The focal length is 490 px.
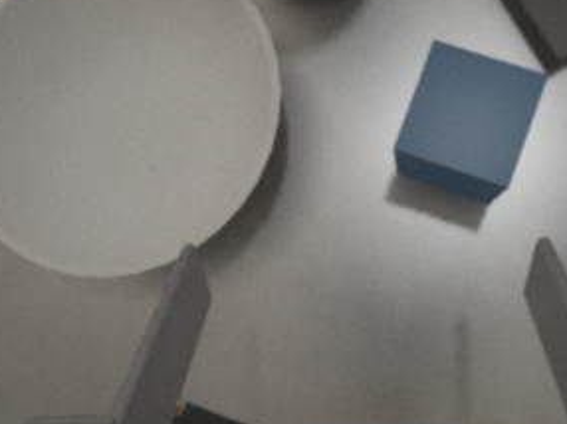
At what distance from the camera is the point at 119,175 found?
21.7 centimetres

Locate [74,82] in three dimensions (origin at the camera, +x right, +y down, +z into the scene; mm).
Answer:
(-86, -55, 226)

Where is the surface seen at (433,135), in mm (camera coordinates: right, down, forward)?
(49, -24, 151)

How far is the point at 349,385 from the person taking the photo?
0.609ft

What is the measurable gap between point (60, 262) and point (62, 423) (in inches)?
4.64

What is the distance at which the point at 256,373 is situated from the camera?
196 mm

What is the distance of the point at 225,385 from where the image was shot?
198 millimetres

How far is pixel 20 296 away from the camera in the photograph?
22.6 cm

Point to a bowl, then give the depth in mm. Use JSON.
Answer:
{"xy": [113, 107], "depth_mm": 222}

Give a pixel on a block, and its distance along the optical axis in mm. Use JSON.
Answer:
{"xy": [466, 121], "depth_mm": 149}

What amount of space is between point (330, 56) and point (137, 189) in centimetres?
9.7

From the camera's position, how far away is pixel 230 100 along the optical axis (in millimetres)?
208

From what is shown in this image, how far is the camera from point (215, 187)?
20.1cm

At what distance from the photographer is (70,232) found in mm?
204
